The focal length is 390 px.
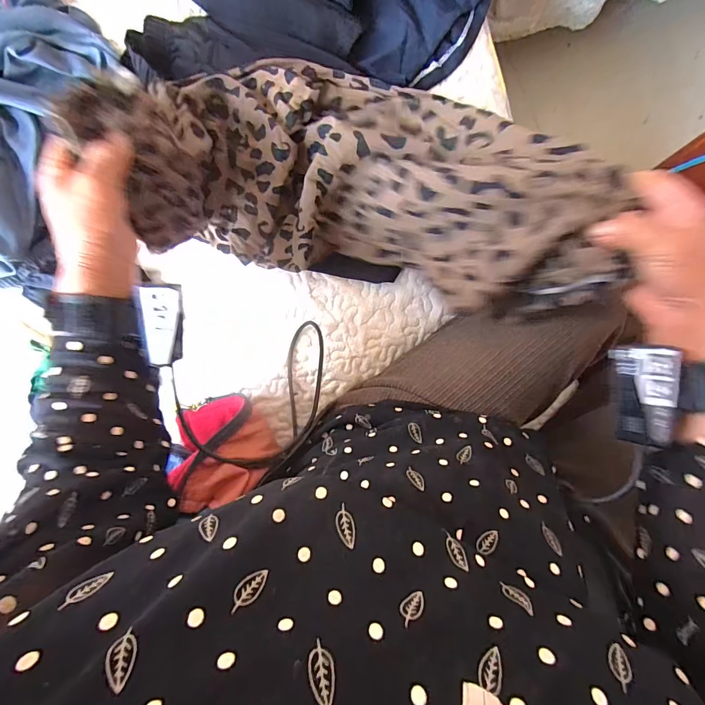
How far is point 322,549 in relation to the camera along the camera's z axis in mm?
190

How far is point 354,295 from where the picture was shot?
1.576ft

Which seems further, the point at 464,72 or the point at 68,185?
the point at 464,72

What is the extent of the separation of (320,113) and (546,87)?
73.6 centimetres

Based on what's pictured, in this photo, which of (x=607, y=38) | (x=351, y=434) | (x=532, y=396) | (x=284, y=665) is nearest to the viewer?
(x=284, y=665)

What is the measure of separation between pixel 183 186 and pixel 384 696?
0.40 m

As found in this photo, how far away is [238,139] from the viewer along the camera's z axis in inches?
17.45

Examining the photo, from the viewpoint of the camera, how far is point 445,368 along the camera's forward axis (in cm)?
40.0

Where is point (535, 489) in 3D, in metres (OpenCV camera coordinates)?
(0.136, 0.102, 0.289)

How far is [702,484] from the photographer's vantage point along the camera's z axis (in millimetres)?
254

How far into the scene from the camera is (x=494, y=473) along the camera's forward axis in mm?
278

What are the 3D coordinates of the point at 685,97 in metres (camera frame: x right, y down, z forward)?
(0.722, -0.553, 0.843)

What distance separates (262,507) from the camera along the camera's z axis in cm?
20.4

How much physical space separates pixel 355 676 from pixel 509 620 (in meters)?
0.08

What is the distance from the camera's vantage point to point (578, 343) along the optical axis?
1.290 feet

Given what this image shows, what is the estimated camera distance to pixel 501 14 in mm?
604

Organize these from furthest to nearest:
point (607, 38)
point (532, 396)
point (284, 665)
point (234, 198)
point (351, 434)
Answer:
1. point (607, 38)
2. point (234, 198)
3. point (532, 396)
4. point (351, 434)
5. point (284, 665)

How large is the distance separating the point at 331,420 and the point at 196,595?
0.769 ft

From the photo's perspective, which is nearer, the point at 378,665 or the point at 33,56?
the point at 378,665

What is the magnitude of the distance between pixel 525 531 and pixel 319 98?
0.45m

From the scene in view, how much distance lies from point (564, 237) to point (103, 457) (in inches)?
15.87

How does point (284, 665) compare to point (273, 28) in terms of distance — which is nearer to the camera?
point (284, 665)

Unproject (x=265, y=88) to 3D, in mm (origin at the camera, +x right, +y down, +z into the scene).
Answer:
(-94, -288, 423)
